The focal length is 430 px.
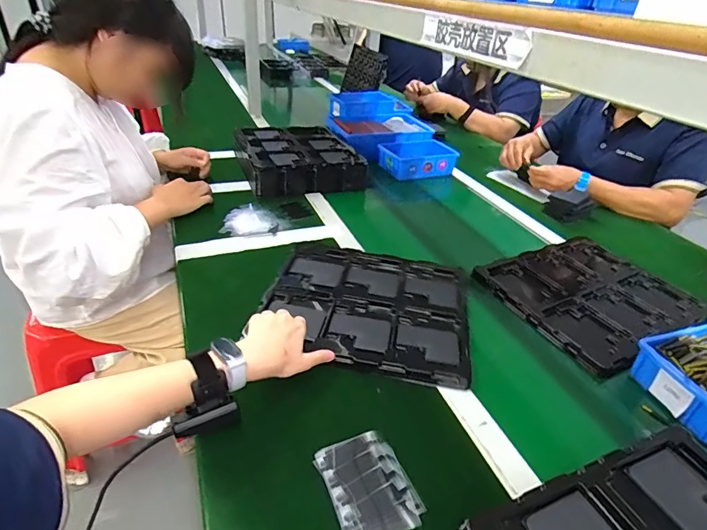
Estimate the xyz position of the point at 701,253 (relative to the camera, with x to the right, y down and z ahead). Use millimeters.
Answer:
(772, -25, 949)

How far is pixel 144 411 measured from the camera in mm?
427

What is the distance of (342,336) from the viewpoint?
2.088 feet

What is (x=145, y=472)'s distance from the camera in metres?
1.183

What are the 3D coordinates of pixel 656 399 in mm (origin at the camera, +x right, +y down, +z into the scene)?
(421, 187, 595)

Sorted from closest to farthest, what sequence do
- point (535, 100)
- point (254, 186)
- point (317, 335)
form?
1. point (317, 335)
2. point (254, 186)
3. point (535, 100)

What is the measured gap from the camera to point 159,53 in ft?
2.689

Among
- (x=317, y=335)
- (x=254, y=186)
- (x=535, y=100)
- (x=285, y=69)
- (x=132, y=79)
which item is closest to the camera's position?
(x=317, y=335)

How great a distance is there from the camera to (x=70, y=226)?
0.745 m

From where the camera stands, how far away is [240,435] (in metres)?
0.507

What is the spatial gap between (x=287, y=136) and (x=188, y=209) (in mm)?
390

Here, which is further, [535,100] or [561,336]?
[535,100]

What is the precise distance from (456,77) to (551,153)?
685mm

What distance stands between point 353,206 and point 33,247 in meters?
0.630

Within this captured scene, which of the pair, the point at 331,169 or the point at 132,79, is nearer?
the point at 132,79

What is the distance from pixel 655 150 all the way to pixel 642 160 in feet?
0.117

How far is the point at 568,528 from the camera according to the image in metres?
0.366

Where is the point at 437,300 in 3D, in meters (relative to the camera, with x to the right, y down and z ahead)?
(0.144, 0.060, 0.729)

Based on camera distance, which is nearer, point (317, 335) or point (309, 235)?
point (317, 335)

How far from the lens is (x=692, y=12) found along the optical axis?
12.79 inches

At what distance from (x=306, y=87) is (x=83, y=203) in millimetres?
1638

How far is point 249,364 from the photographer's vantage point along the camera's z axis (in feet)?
1.570

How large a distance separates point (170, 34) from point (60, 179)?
402 millimetres
